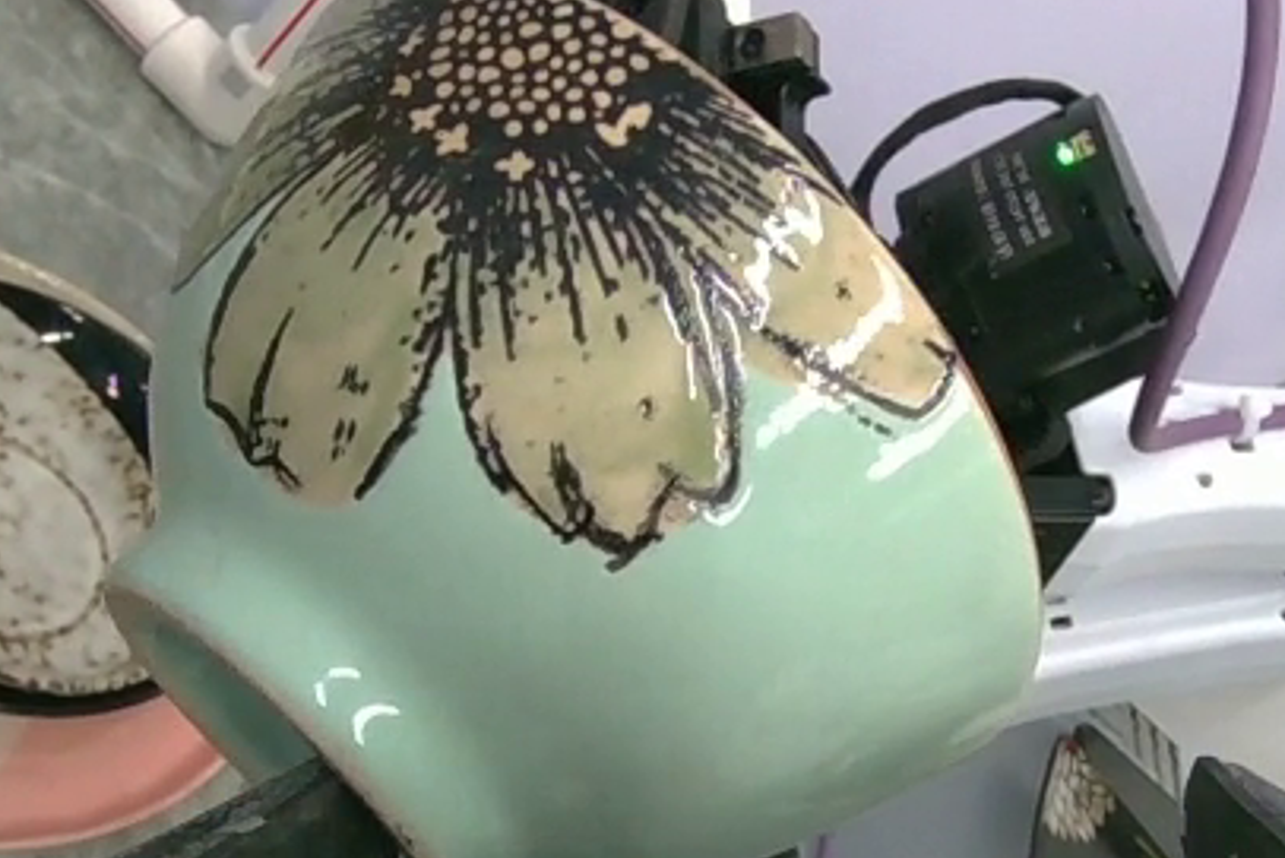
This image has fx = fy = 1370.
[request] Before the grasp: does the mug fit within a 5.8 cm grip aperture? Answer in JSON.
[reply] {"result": false}
